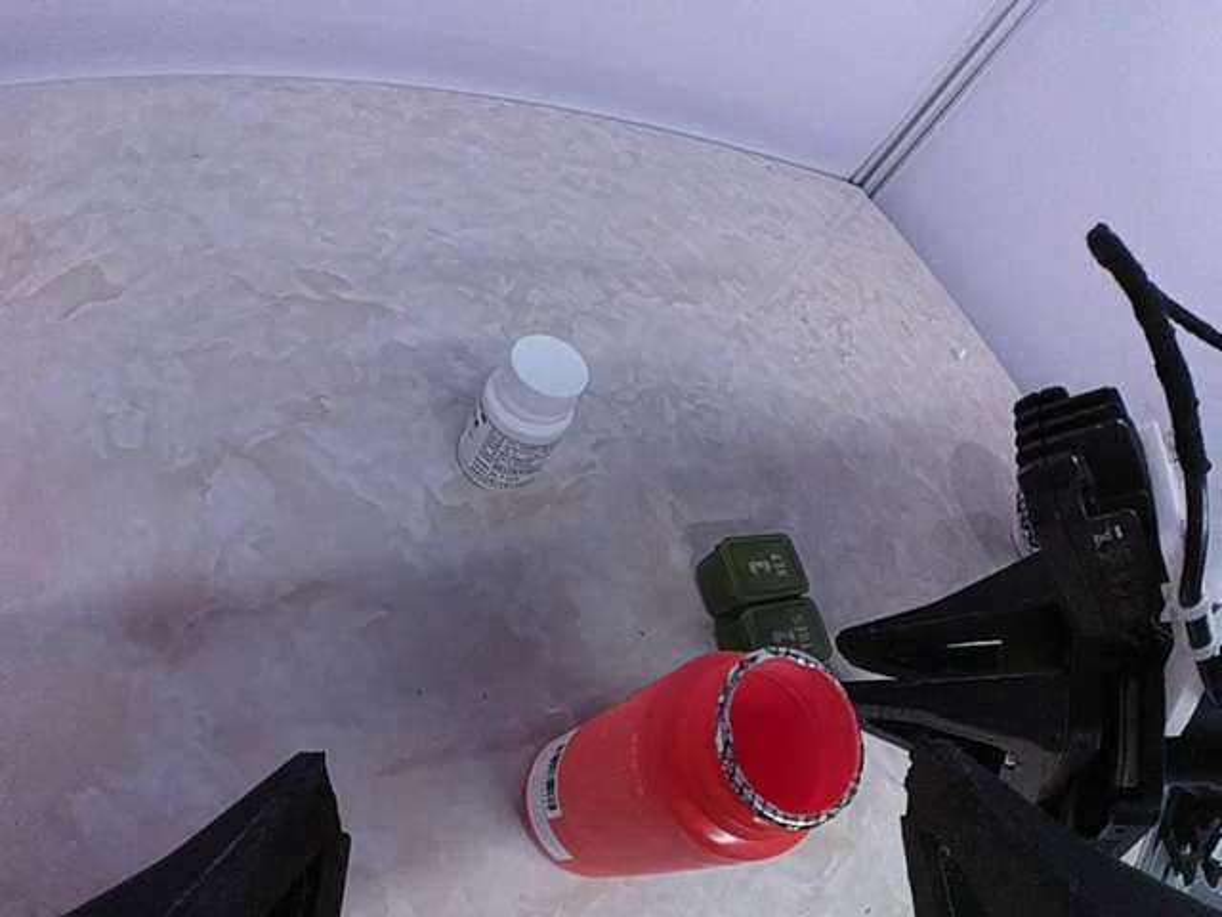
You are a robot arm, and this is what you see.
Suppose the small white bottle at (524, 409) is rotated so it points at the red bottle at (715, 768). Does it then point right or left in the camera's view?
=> right
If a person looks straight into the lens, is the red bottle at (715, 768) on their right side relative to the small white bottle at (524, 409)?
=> no
